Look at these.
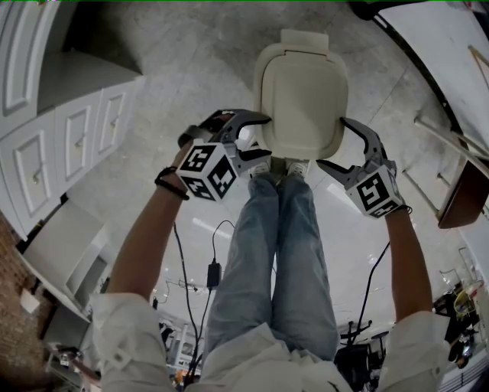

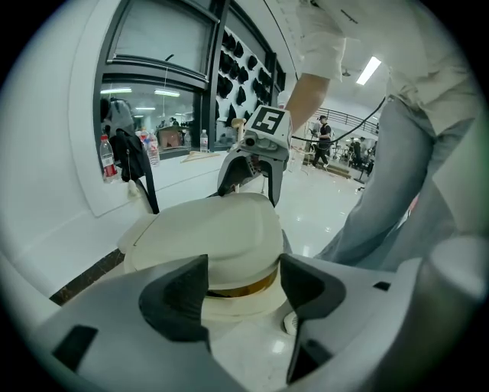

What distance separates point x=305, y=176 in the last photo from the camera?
about 220.8 cm

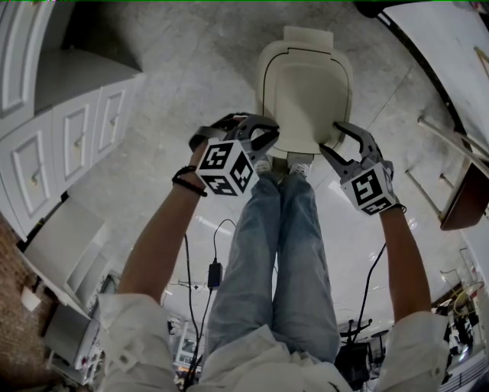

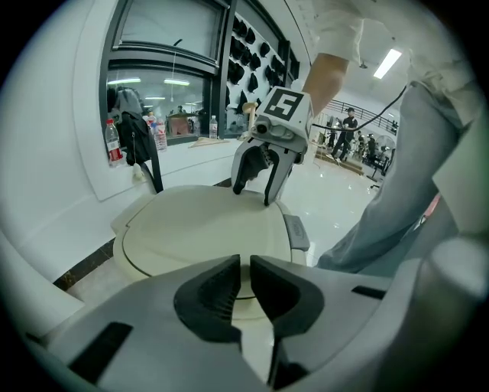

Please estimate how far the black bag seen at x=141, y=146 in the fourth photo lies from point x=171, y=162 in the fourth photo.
about 18.9 cm

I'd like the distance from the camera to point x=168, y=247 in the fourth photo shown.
about 12.4 cm

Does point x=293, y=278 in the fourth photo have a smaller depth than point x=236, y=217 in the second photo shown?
yes

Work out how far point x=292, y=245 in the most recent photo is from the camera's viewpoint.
about 13.7 cm

